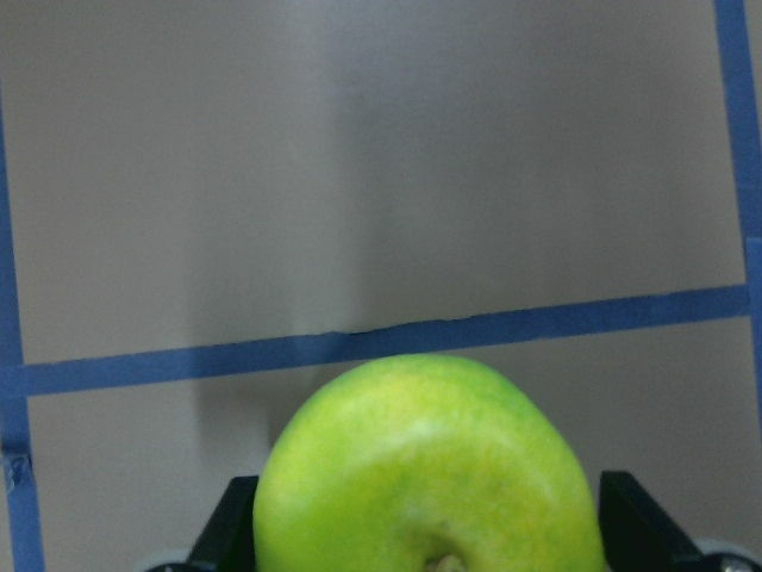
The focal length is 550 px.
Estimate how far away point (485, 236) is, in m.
0.172
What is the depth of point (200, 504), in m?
0.173
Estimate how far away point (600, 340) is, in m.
0.171
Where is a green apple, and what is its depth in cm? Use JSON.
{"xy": [419, 464], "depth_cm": 12.0}
